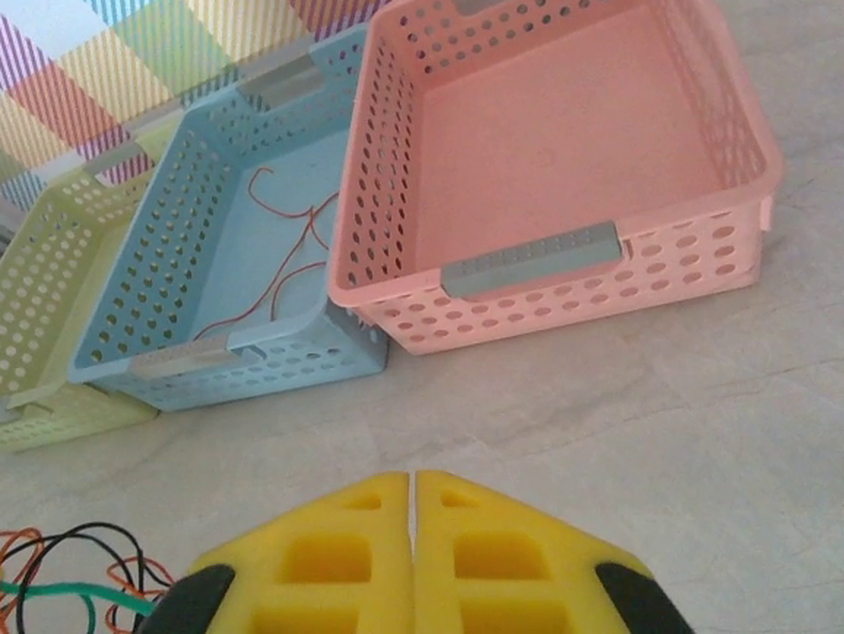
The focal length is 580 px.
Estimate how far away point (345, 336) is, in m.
0.321
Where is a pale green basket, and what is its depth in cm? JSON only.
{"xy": [64, 233], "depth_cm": 62.7}
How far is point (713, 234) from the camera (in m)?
0.236
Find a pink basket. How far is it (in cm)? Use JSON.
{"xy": [564, 159], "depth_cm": 38.5}
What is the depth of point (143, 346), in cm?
43.3
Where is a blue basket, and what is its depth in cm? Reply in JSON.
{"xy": [203, 250], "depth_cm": 51.3}
